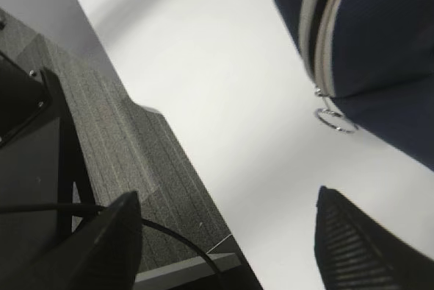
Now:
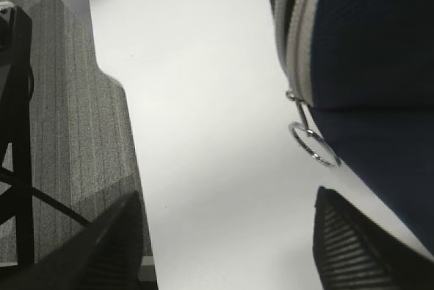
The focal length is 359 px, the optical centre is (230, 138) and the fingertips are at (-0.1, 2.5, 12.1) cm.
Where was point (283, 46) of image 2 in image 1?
[310, 60]
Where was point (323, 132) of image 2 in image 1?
[344, 112]
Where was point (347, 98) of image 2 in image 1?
[360, 86]
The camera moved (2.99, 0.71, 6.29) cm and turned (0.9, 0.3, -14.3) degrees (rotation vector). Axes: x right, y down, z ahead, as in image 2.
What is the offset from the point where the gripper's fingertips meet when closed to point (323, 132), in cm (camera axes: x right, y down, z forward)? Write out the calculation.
In image 1: (344, 112)
Lens distortion: small
With the camera's turn undone = (344, 112) rotated by (-0.9, -0.3, 14.3) degrees = (344, 146)
Shift in x = 344 − 323 = 21 px
Pixels from centre = 344 − 230 = 114 px
Depth = (focal length × move right − pixels from centre × move ahead) / shift = (359 × 2.99 − 114 × 6.29) / 21 = (1073.41 − 717.06) / 21 = 356.35 / 21 = 17.0 cm
Right of the camera = (x − centre x) × depth / focal length = (323 − 230) × 17.0 / 359 = 4.4 cm
Down from the camera = (y − centre y) × depth / focal length = (132 − 138) × 17.0 / 359 = -0.3 cm
From the fingertips = (right, down, depth) − fingertips = (4.4, -0.3, 17.0) − (-0.1, 2.5, 12.1) = (4.5, -2.8, 4.9) cm
Between the fingers? no
